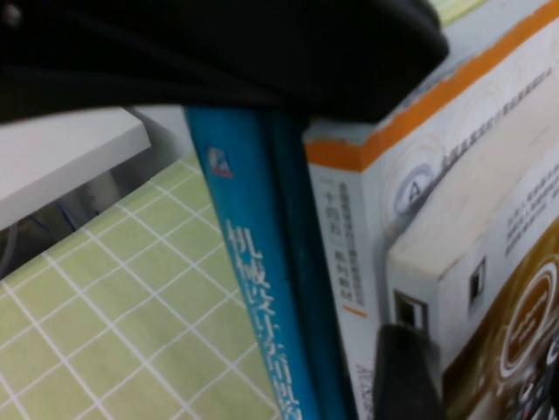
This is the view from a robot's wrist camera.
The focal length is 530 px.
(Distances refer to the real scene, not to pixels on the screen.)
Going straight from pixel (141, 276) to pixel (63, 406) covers 126 millimetres.
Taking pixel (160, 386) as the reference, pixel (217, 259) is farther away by 90 millimetres.
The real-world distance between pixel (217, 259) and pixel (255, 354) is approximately 109 millimetres.
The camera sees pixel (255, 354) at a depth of 402 millimetres.
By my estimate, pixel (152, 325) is 433 millimetres from the camera.
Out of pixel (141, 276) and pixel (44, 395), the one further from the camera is pixel (141, 276).
